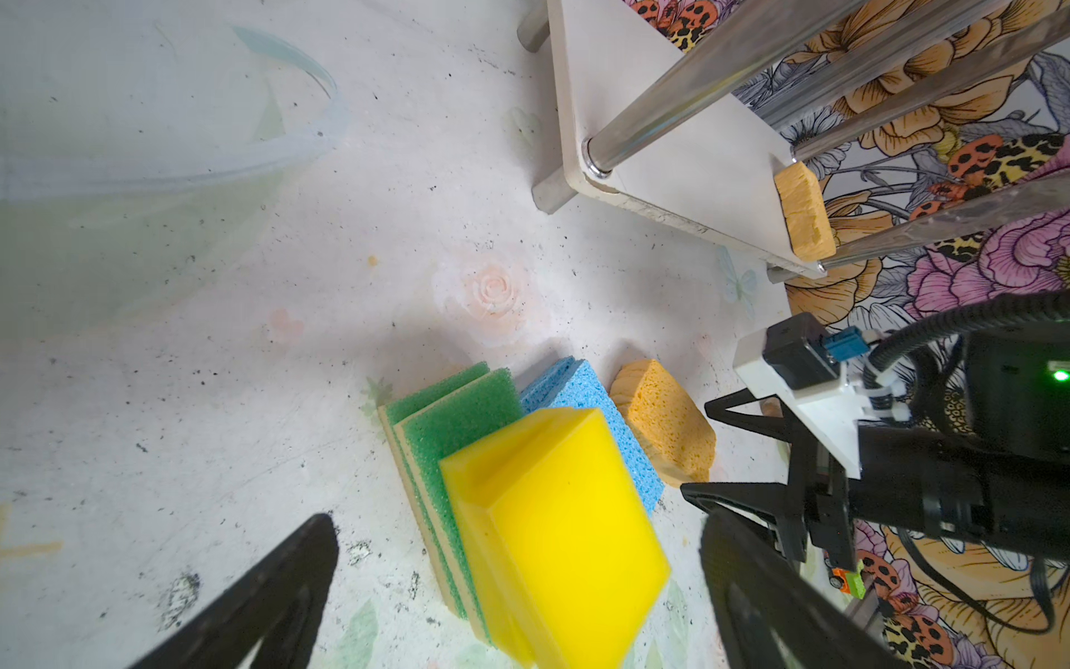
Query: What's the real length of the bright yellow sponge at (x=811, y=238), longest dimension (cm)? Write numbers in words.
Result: Twelve centimetres
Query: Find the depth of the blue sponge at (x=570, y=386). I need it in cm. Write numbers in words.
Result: Twenty-six centimetres
